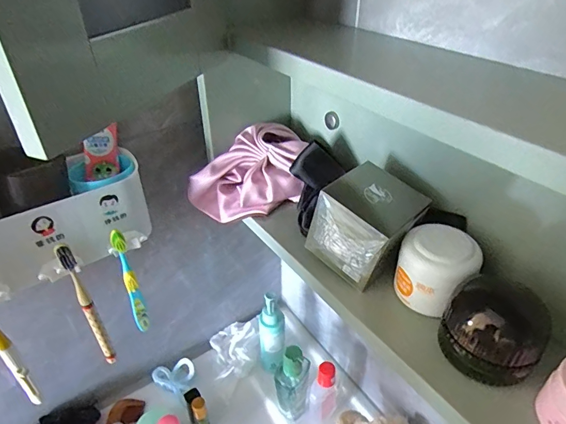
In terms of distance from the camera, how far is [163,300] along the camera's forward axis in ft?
1.950

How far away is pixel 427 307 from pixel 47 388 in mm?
519

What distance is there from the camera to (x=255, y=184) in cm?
43.1

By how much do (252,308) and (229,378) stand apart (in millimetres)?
126

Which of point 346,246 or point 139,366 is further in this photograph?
point 139,366

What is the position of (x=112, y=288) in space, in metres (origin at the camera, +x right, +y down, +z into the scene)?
(-0.218, 0.098, 0.512)

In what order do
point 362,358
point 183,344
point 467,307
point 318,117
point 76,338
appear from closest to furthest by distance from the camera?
1. point 467,307
2. point 318,117
3. point 76,338
4. point 362,358
5. point 183,344

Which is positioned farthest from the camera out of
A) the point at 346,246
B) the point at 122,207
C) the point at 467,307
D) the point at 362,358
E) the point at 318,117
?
the point at 362,358

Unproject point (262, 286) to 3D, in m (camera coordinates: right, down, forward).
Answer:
(-0.037, 0.129, 0.701)

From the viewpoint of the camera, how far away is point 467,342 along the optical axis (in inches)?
11.08

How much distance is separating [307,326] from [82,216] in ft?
1.446

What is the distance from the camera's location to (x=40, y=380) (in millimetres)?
535

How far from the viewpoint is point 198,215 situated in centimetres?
55.4

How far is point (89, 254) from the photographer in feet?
1.332

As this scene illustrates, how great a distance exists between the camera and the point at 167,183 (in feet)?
1.671

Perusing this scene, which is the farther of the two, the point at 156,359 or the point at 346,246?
the point at 156,359

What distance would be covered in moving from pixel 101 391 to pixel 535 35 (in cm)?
67.1

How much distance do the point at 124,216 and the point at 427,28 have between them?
0.330 m

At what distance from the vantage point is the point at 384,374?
56.9 cm

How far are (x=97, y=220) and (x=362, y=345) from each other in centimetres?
40.0

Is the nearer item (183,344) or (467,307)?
(467,307)

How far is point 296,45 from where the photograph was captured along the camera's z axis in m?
0.446

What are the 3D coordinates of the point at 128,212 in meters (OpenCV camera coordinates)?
(-0.158, 0.000, 0.410)
